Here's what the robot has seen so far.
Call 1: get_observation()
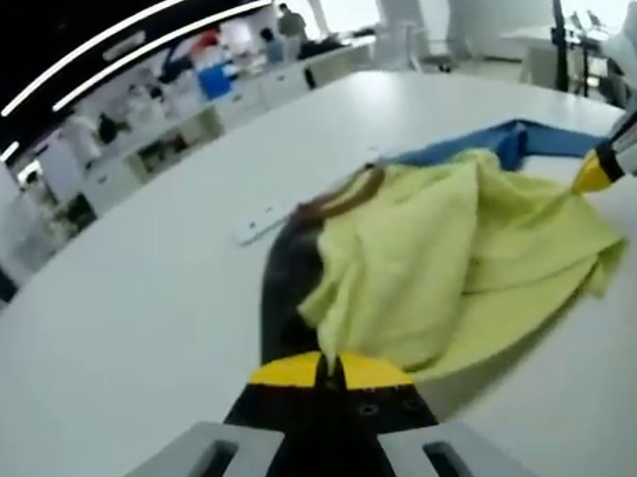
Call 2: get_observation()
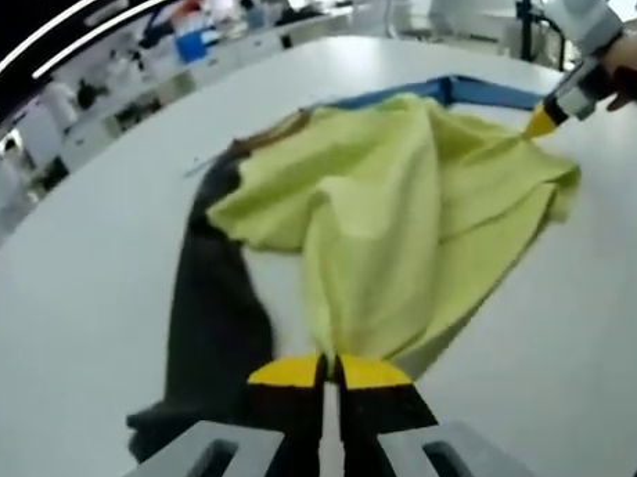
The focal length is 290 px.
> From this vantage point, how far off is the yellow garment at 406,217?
Close to 179 millimetres.
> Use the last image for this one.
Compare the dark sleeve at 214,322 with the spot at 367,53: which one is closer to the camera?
The dark sleeve at 214,322 is in front.
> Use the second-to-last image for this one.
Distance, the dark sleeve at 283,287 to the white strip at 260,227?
That's roughly 131 millimetres.
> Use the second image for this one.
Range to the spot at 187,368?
I'd say 178 millimetres.
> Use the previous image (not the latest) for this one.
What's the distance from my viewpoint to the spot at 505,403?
That's 139 millimetres.
